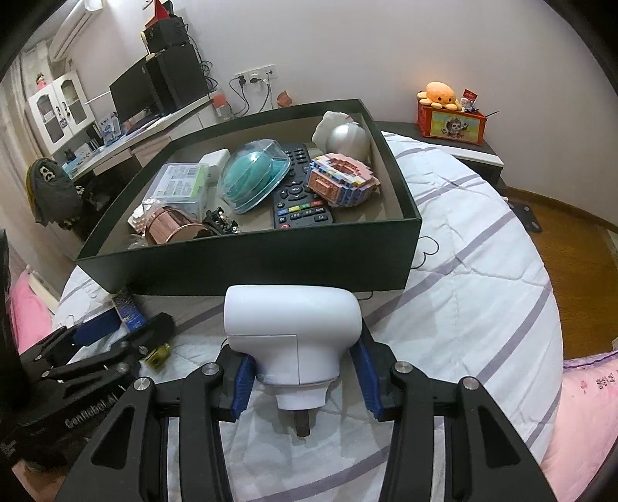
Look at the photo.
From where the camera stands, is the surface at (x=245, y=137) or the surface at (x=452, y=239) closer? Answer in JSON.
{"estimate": "surface at (x=452, y=239)"}

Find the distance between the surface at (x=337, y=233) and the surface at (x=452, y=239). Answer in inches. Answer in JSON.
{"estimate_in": 4.1}

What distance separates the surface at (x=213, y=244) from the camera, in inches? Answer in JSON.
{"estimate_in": 4.4}

